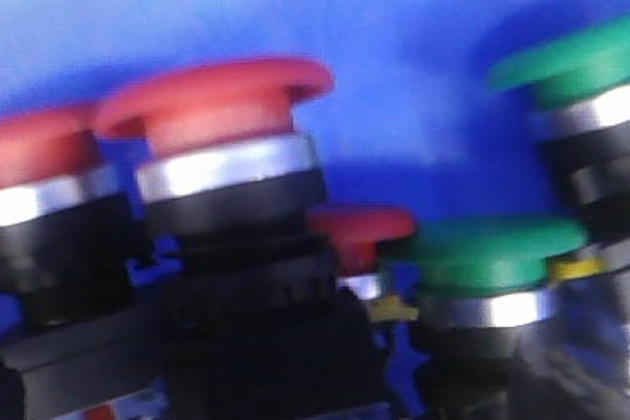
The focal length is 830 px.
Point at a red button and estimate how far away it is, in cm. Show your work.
Location: (198, 107)
Edges: (95, 128), (333, 81)
Size in pixels = sqrt((333 - 95)^2 + (128 - 81)^2) = 243 px
Real size: about 3.7 cm
Distance from the camera = focal length * real size / size in pixels = 830 * 3.7 / 243 = 12.6 cm
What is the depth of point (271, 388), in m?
0.118
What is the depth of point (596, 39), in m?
0.148
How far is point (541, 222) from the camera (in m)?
0.148
